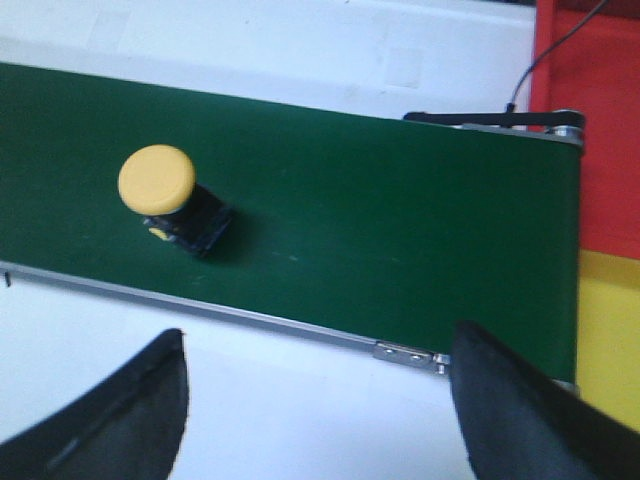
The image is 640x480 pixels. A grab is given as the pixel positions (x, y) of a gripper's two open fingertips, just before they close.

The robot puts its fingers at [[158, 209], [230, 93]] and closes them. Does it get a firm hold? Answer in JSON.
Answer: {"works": false, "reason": "finger_hits_object"}

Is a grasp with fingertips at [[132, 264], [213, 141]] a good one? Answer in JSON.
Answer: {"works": true}

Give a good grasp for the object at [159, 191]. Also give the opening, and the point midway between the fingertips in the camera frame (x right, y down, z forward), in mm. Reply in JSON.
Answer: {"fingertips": [[130, 237], [219, 169]], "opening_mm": 60, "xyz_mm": [-77, -14, 269]}

